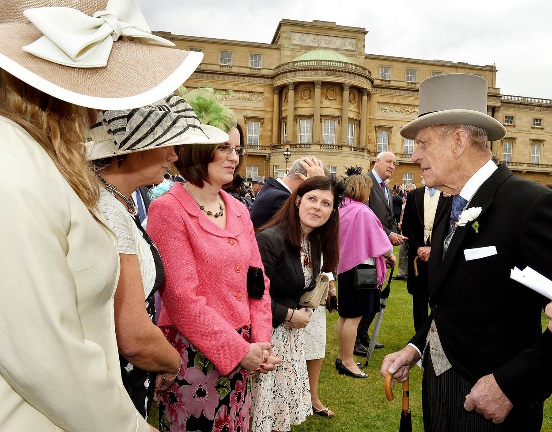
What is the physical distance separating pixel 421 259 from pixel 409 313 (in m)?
2.14

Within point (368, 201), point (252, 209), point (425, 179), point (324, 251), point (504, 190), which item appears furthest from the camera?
point (368, 201)

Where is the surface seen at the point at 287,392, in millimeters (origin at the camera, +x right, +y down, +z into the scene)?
(84, 1325, 2973)

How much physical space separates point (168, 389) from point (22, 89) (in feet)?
5.69

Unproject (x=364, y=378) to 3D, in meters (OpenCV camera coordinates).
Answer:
(1.04, 1.92, 4.67)

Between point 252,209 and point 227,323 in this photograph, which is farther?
point 252,209

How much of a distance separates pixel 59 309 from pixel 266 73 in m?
36.2

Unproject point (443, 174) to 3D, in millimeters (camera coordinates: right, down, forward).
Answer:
(907, -225, 2150)

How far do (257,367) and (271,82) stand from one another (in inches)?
1375

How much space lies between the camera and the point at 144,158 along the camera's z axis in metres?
1.68

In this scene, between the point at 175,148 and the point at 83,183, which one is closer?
the point at 83,183

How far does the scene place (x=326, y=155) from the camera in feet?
107

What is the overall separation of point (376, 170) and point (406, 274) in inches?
166

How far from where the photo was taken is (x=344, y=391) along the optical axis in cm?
436

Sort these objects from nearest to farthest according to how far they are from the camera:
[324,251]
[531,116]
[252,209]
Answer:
1. [324,251]
2. [252,209]
3. [531,116]

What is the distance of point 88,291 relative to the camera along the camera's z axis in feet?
3.13

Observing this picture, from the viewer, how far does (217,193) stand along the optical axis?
8.18 feet

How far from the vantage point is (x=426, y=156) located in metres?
2.25

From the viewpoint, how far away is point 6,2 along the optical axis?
1032mm

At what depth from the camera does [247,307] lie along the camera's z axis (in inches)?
92.6

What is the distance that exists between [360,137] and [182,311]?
114ft

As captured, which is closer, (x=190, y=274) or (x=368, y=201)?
(x=190, y=274)

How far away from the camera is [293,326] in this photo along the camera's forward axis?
298 cm
